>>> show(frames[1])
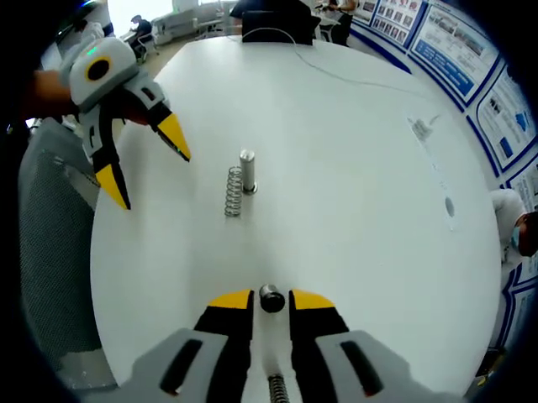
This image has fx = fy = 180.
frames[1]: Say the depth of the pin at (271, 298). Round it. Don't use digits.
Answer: eleven centimetres
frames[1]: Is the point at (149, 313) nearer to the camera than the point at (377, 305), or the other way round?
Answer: the point at (149, 313)
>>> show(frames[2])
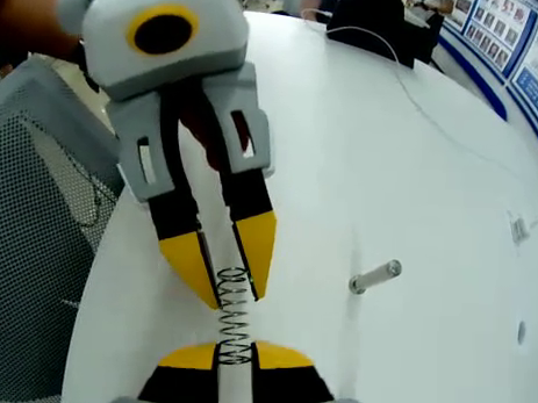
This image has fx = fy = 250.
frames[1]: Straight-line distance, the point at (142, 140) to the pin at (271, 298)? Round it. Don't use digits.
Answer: twenty-seven centimetres
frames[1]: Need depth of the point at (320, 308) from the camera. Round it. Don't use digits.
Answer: eight centimetres
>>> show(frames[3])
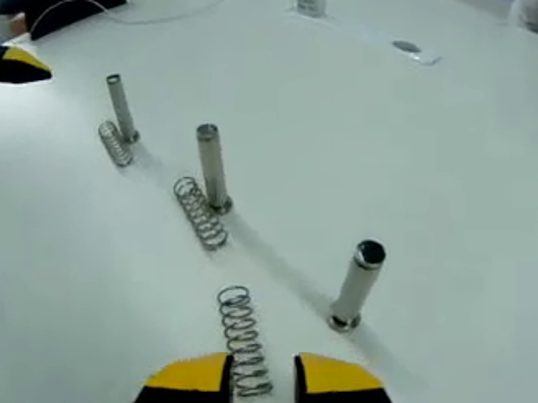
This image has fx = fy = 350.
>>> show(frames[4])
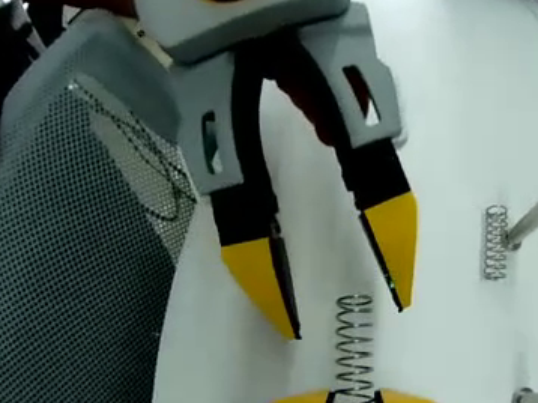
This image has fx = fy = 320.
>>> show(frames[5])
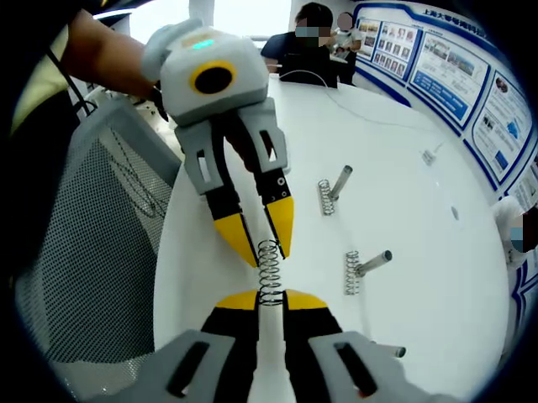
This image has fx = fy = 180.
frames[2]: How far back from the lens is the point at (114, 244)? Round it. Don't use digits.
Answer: eighteen centimetres
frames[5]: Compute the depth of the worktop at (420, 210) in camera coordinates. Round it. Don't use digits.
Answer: twenty-five centimetres
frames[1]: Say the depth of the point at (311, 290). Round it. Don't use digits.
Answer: fifteen centimetres
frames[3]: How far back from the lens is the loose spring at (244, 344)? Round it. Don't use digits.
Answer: fifteen centimetres
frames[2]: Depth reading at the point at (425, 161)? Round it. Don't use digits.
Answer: twenty-nine centimetres
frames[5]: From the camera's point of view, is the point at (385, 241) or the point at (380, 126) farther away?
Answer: the point at (380, 126)
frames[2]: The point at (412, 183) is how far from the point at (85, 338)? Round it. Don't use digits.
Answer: thirty-eight centimetres
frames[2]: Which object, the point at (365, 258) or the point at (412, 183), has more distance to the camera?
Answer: the point at (412, 183)
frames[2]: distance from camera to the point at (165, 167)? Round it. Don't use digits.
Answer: eleven centimetres
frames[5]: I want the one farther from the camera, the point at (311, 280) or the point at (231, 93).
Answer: the point at (311, 280)
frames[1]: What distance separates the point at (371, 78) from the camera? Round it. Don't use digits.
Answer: thirty-three centimetres
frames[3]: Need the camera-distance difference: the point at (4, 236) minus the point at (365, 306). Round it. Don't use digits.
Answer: three centimetres
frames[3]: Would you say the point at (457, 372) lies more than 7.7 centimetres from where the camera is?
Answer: yes
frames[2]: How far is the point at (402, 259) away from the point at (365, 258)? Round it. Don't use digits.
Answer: five centimetres
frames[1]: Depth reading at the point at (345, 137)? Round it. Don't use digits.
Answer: twenty-three centimetres
